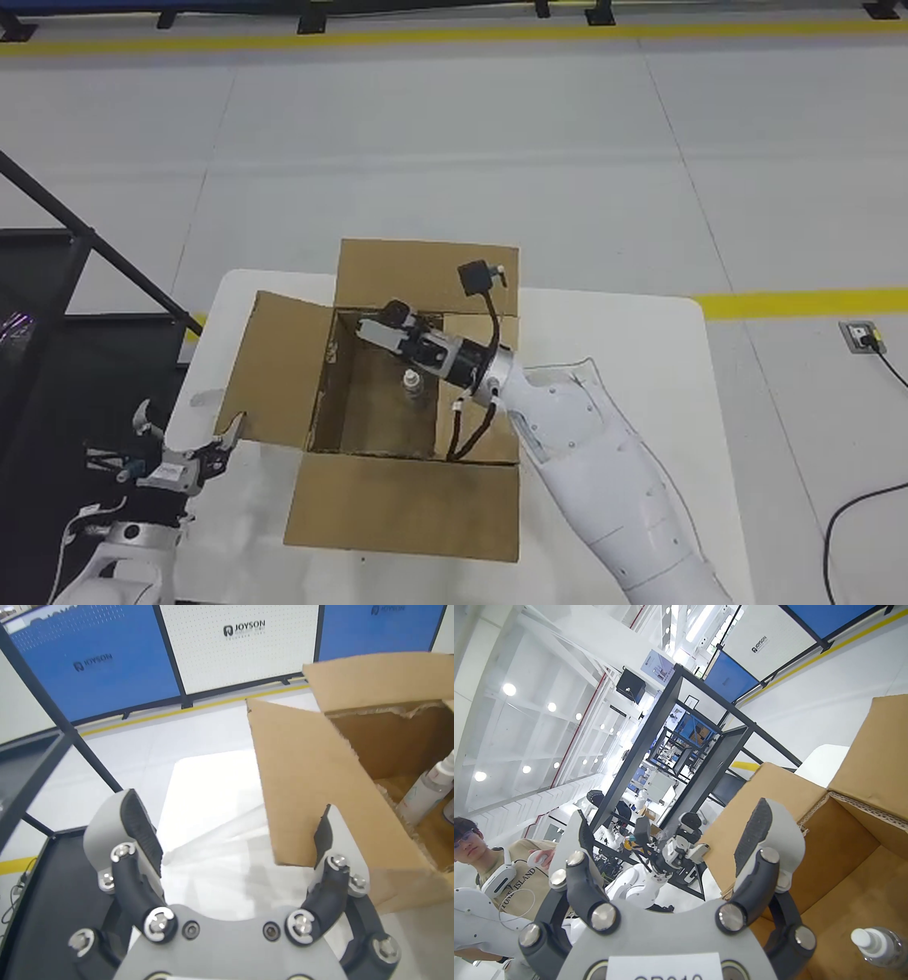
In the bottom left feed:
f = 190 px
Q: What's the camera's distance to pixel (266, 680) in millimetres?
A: 2088 millimeters.
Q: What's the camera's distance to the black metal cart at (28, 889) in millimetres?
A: 547 millimeters.
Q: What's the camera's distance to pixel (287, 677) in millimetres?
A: 2096 millimeters.
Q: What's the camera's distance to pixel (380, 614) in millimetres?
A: 1697 millimeters.
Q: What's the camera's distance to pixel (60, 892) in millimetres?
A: 536 millimeters.
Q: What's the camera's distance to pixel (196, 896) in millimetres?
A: 288 millimeters.
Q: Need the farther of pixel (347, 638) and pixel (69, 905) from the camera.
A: Pixel (347, 638).
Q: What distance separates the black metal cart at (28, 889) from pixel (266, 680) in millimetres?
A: Close to 2406 millimeters.
